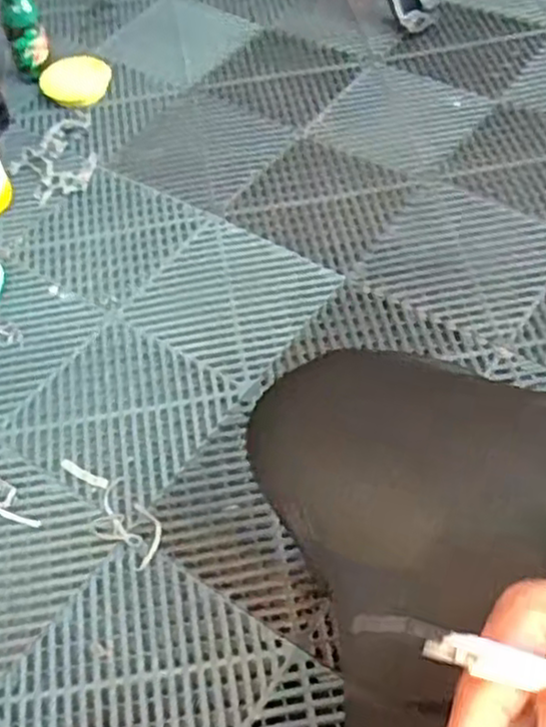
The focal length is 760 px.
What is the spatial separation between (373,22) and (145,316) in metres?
0.621

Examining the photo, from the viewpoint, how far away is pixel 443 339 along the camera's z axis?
2.798ft

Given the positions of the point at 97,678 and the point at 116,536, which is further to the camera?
the point at 116,536

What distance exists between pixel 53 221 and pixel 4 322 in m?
0.173

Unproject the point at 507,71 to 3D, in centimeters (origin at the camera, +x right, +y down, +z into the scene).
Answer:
(32.9, -40.9, 111.2)

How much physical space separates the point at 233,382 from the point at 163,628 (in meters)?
0.274

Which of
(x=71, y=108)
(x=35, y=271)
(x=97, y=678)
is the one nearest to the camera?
(x=97, y=678)

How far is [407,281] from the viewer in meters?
0.901

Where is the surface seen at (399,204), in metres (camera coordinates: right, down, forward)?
(0.156, -0.196, 0.967)

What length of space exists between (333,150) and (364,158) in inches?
1.78

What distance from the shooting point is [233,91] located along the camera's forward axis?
3.706 feet

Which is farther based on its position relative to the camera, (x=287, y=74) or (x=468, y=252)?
(x=287, y=74)

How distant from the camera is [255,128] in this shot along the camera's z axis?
1.073m

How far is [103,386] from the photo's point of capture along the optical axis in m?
0.835

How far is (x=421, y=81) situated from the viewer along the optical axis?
111.7 centimetres

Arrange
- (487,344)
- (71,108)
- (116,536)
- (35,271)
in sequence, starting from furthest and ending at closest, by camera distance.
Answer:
(71,108), (35,271), (487,344), (116,536)

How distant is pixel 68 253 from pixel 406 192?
43.0 cm

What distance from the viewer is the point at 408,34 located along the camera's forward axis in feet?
3.812

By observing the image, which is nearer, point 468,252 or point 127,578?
point 127,578

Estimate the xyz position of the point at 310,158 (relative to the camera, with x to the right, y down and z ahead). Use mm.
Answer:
(49, -271, 1034)

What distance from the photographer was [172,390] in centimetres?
82.4

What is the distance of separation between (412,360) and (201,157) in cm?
65.0

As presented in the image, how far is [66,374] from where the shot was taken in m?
0.845
